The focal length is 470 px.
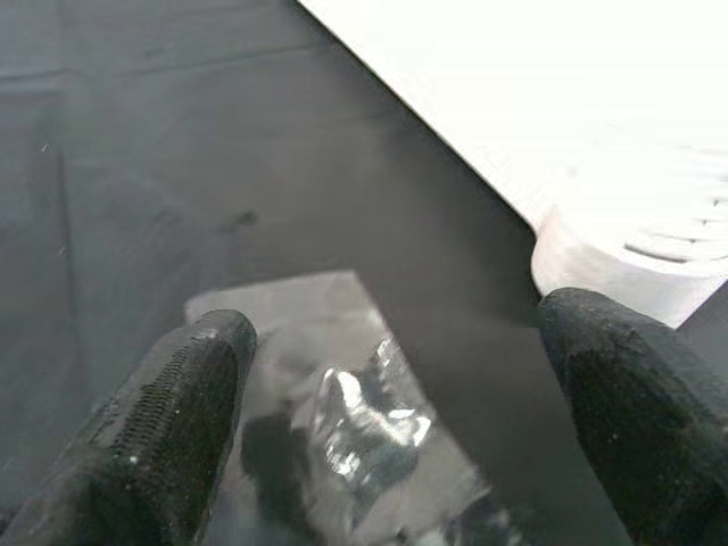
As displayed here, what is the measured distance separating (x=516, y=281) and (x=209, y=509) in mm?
140

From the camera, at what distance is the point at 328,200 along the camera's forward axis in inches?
8.43

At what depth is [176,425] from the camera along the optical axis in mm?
65

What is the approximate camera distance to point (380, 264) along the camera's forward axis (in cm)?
18.7

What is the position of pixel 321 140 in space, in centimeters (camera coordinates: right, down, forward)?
(-2.5, -7.0, 24.6)

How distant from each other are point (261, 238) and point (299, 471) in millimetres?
103

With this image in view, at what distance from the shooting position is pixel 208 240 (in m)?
0.20

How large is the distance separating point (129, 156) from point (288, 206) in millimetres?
94

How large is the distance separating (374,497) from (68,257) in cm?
15.6

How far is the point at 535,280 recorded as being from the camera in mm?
179

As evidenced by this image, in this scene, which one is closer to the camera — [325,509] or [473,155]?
[325,509]

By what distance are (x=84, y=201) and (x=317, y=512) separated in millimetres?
177

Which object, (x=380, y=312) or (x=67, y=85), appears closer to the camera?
(x=380, y=312)

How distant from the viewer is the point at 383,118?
257 mm

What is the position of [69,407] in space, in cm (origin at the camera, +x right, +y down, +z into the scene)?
(-9.2, 4.2, 14.3)

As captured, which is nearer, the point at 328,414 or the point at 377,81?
the point at 328,414

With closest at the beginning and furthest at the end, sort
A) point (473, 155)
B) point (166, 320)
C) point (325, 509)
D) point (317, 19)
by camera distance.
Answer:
point (325, 509), point (166, 320), point (473, 155), point (317, 19)

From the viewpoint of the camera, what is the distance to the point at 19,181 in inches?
8.80

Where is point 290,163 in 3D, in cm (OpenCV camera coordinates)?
(-3.9, -5.5, 23.3)

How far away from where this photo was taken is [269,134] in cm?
25.0

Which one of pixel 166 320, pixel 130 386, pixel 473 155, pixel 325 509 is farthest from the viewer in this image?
pixel 473 155

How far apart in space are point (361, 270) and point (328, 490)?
86mm

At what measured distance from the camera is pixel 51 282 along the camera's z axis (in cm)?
17.9
